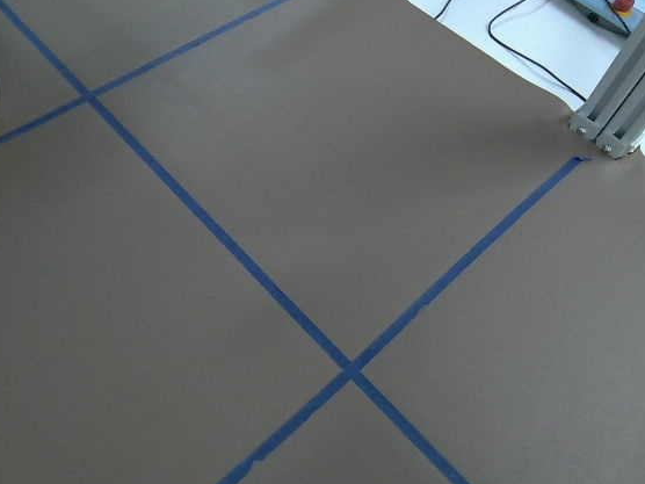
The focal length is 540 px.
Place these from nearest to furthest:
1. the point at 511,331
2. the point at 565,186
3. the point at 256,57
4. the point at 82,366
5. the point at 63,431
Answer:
the point at 63,431 → the point at 82,366 → the point at 511,331 → the point at 565,186 → the point at 256,57

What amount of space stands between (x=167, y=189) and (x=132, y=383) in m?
0.189

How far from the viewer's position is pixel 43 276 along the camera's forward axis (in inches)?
18.09

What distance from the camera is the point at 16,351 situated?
42.4 centimetres

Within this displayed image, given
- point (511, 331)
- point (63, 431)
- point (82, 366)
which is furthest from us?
point (511, 331)

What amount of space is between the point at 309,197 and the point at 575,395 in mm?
291

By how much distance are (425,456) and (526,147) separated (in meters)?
0.346

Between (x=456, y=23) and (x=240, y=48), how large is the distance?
400 mm

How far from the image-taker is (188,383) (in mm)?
420

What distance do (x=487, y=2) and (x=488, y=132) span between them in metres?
0.419

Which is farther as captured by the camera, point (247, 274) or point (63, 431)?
point (247, 274)

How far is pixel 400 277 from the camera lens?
485 millimetres

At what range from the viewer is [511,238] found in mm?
516

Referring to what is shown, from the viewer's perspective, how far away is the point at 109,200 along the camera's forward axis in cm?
50.6

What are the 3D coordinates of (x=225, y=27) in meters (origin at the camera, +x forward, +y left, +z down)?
(0.647, 0.116, -0.257)

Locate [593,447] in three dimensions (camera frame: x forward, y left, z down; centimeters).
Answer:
(41.8, -21.2, 16.1)

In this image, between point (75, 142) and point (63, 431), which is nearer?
point (63, 431)

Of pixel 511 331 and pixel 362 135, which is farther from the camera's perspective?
pixel 362 135

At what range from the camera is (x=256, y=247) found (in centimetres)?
49.0

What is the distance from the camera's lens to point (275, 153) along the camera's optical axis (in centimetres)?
55.0

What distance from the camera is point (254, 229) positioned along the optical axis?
0.501 m

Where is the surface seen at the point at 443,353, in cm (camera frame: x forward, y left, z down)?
(45.0, -10.2, 9.4)

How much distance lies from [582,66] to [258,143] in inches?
22.05
